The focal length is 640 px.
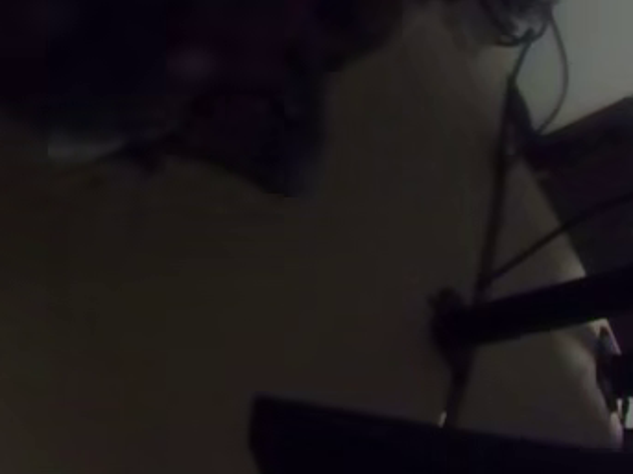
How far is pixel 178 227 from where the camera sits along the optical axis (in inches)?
12.09

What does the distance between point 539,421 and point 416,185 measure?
0.796 ft

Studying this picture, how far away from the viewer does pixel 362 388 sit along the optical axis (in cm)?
37.1

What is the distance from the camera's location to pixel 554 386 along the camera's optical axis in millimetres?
568

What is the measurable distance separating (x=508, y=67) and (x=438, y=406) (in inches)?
16.64

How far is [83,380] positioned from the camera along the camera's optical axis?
25.0cm

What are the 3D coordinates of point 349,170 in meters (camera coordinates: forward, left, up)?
(0.416, -0.023, 0.042)

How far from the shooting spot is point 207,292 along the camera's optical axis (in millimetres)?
308

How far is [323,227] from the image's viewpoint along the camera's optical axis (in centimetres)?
38.2

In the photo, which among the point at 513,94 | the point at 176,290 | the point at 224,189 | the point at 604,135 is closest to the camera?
the point at 176,290

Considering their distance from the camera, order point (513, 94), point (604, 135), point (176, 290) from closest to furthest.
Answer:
point (176, 290) → point (513, 94) → point (604, 135)

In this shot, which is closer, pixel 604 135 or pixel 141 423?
pixel 141 423

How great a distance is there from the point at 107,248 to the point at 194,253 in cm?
4.8

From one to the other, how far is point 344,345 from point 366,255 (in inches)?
2.48

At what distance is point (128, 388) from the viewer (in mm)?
264

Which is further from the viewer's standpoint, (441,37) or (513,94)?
(513,94)

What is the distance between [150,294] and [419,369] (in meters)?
0.21

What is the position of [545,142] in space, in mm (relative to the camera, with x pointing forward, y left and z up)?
(1077, -419, 159)

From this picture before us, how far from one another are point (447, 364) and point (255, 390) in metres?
0.18

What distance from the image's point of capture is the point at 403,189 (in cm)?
45.4

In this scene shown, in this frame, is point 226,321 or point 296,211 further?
point 296,211

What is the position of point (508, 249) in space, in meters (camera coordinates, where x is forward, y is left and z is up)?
(0.550, -0.174, -0.010)

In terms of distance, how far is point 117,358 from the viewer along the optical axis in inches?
10.41
